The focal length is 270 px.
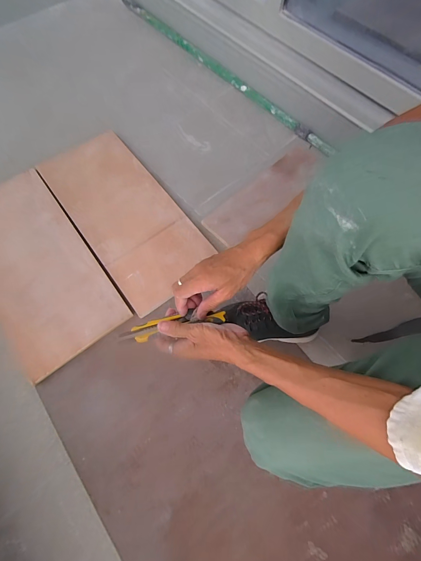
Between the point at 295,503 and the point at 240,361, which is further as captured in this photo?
the point at 295,503

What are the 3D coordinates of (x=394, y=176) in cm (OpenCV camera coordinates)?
(11.9, -6.7, 17.7)

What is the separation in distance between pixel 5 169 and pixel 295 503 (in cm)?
109.6

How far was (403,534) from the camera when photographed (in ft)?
1.461

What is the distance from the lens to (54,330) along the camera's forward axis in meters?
0.626

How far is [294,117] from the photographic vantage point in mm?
857

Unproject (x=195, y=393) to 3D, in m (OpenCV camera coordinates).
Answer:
(-0.033, 0.239, 0.585)

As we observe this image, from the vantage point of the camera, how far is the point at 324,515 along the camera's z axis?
0.484 m

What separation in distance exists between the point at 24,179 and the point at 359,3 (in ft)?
3.104

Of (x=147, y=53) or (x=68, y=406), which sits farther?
(x=147, y=53)

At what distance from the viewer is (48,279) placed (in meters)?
0.658

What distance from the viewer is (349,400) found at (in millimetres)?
294

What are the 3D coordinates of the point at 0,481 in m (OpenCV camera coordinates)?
(-0.399, 0.381, 0.523)

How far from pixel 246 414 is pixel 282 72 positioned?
90.1 centimetres

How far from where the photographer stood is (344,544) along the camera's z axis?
458 millimetres

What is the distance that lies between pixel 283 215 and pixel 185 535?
575mm

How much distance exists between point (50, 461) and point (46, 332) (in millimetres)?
258

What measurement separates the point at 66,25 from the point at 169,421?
1.408 meters

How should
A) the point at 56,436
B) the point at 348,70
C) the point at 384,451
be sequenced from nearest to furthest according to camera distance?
the point at 384,451, the point at 56,436, the point at 348,70

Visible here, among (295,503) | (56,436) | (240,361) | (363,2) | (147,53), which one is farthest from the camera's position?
(147,53)

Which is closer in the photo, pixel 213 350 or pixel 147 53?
pixel 213 350

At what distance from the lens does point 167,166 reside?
2.675ft

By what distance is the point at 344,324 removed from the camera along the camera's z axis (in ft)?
2.062
